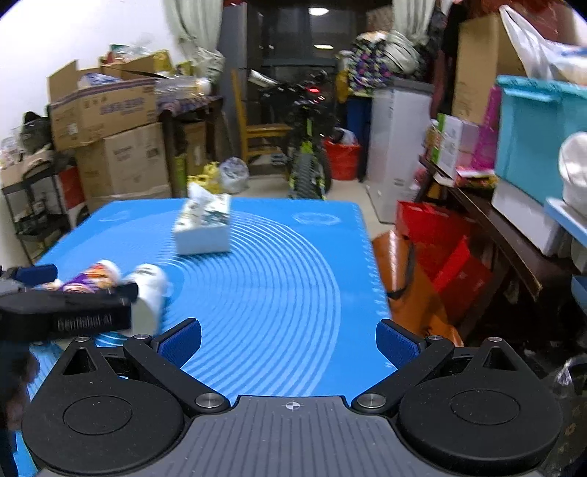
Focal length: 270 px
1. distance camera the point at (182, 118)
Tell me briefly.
1.36 meters, roughly.
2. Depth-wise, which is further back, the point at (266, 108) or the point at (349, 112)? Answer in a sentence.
The point at (266, 108) is the more distant one.
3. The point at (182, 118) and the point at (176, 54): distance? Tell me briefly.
Looks like 0.79 meters.
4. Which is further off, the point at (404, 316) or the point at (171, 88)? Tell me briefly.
The point at (171, 88), I'd say.
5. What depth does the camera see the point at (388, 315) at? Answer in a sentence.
I'd estimate 0.32 meters.
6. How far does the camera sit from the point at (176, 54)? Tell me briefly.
About 1.52 meters from the camera.
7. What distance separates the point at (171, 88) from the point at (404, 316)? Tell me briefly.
approx 1.46 meters
